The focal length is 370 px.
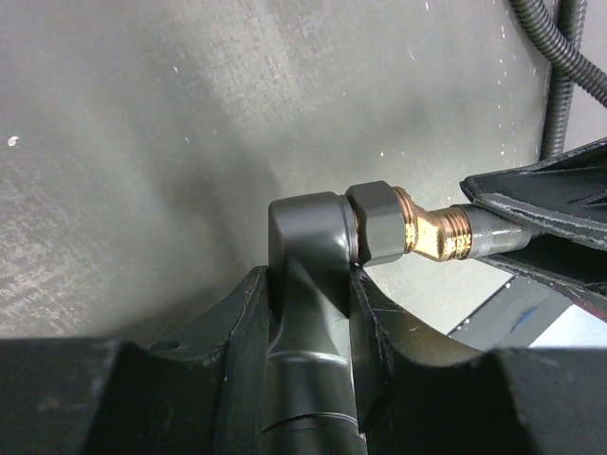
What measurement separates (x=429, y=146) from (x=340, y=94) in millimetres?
75

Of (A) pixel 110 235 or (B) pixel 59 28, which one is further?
(A) pixel 110 235

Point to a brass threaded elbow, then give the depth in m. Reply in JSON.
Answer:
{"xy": [431, 233], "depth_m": 0.130}

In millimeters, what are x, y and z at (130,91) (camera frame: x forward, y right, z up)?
(142, -69, 53)

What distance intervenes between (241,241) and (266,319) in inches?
2.68

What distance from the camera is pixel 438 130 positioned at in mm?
228

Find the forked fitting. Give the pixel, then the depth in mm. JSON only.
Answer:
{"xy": [308, 331], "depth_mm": 140}

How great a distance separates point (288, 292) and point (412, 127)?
0.451 ft

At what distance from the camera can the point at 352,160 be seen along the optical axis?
0.205 metres

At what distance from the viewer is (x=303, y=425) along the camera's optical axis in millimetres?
129

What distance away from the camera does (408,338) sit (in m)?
0.077

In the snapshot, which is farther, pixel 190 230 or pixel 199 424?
pixel 190 230

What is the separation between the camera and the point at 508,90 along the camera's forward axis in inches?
9.64

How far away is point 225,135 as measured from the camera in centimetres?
16.6

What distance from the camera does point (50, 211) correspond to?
14.4cm

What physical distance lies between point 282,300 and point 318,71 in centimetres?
11.0

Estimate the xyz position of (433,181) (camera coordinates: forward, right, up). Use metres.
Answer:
(0.243, 0.082, 0.031)

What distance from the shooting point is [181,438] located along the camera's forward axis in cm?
6.0
